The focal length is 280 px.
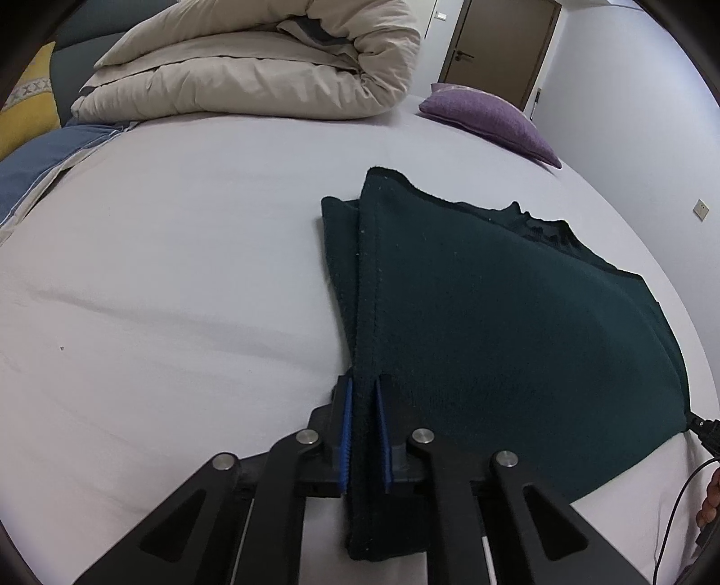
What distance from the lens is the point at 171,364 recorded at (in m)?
0.118

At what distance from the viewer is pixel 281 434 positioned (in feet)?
0.368

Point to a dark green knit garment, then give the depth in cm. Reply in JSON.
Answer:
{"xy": [495, 324], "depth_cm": 16.1}

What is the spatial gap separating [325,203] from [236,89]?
40.1 centimetres

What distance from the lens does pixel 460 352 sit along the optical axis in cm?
14.7

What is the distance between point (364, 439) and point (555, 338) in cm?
15.4

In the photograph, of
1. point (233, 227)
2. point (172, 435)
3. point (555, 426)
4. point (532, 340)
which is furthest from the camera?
point (233, 227)

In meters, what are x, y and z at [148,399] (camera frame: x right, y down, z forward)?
(-0.106, 0.045, 0.103)

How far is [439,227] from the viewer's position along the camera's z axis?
0.685 feet

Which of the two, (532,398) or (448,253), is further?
(448,253)

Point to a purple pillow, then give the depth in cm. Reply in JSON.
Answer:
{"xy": [486, 117], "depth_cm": 56.0}

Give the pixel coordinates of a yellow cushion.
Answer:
(27, 113)

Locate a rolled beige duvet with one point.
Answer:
[252,68]

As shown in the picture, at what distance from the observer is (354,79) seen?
1.195ft

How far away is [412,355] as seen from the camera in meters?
0.142

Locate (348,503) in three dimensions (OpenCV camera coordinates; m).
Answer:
(-0.005, 0.084, 0.098)

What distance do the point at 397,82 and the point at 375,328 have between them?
451 millimetres

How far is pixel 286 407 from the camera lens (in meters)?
0.121

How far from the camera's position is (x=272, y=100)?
0.370 m
